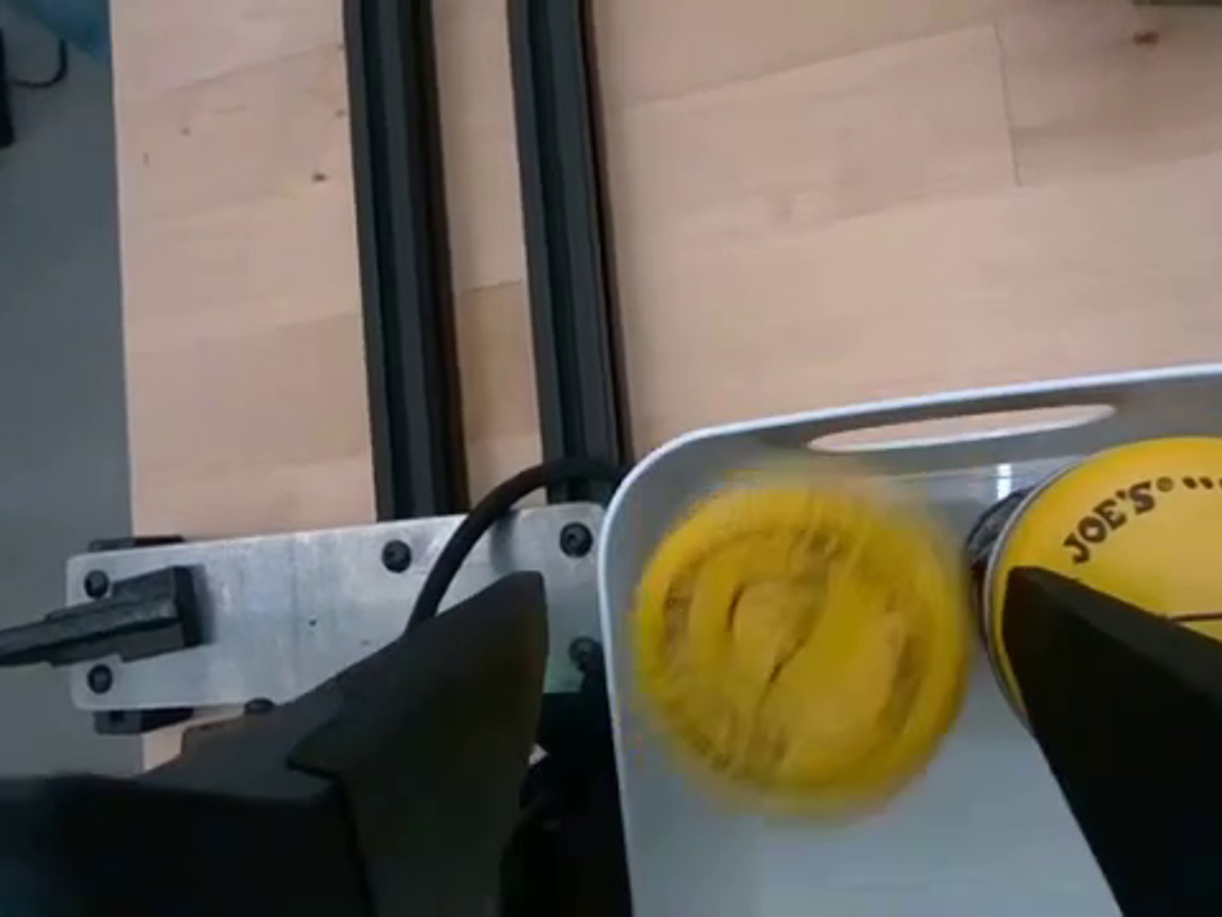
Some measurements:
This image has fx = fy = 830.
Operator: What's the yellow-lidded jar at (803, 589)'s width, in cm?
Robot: Probably around 4.8cm.
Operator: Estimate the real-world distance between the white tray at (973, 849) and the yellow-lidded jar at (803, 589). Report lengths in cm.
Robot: 13.3cm or so.
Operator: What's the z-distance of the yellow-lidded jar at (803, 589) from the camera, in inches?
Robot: It's 4.6in away.
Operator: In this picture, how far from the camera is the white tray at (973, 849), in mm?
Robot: Maybe 208mm.
